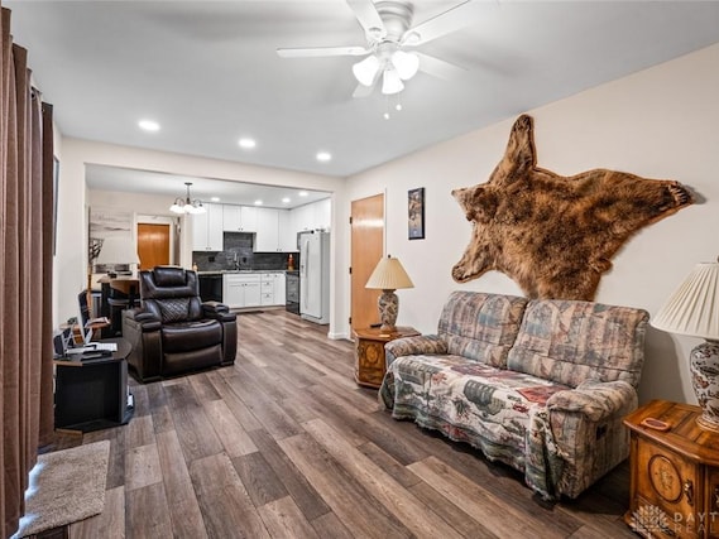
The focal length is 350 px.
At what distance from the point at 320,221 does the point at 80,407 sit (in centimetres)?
505

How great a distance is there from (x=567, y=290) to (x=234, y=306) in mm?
6634

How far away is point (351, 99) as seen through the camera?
2.63m

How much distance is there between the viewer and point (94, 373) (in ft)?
8.48

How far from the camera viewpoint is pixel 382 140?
3.60m

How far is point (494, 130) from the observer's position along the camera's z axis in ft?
10.2

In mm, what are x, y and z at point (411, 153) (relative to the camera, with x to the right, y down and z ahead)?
(605, -1352, 4035)

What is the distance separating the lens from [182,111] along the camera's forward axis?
287 centimetres

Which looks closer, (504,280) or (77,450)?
(77,450)

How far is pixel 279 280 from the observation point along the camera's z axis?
8.16 metres

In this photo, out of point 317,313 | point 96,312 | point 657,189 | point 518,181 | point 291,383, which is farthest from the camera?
point 317,313

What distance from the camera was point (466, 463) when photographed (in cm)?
208

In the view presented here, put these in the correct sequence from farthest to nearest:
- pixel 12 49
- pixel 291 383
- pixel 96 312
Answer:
pixel 96 312 > pixel 291 383 > pixel 12 49

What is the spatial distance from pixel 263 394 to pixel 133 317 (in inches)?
64.9

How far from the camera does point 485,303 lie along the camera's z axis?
285 cm

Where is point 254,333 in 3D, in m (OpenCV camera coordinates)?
(-1.69, 1.04, 5.66)

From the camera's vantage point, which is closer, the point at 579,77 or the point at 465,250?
the point at 579,77

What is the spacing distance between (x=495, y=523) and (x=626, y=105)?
264 cm

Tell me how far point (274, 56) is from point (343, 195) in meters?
3.21

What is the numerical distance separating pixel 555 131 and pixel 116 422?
398 centimetres

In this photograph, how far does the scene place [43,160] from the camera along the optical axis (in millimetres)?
2223

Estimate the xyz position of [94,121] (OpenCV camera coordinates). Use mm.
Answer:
(-2312, -1290, 3085)

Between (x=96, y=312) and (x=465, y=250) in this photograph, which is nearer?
(x=465, y=250)
